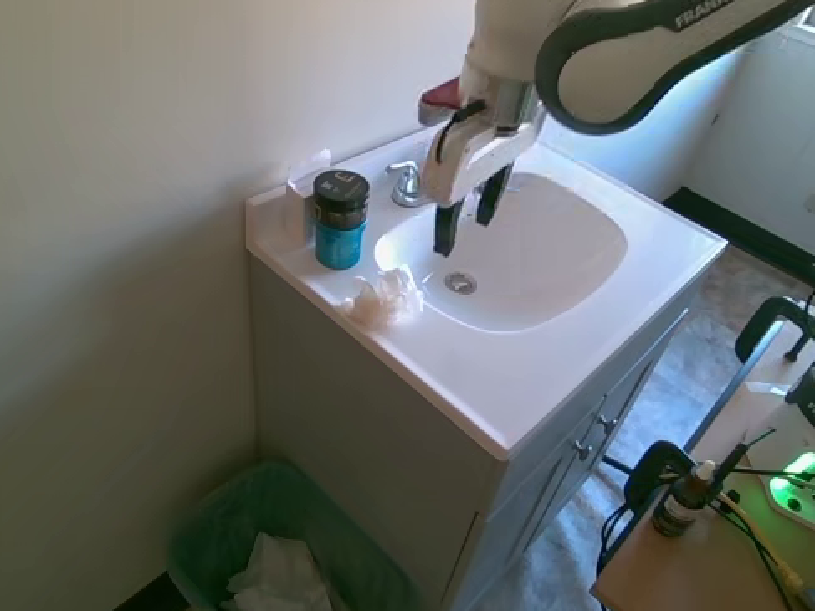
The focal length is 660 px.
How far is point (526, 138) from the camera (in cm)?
75.2
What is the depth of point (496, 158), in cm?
70.9
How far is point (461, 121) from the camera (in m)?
0.624
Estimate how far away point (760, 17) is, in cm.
47.0
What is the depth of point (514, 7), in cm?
57.7
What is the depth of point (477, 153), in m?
0.669
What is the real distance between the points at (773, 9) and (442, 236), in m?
0.385
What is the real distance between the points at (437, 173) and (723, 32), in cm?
27.1
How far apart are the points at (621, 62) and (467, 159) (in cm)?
18.8
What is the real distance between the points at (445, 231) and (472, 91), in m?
0.162
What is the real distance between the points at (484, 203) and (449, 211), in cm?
10.8
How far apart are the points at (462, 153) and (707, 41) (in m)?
0.230
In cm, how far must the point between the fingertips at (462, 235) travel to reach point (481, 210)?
4.4
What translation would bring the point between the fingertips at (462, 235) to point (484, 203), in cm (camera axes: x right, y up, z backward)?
2.7, 4.0, -0.8
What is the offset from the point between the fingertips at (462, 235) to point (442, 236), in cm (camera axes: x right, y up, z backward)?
-2.6, -0.6, 5.0
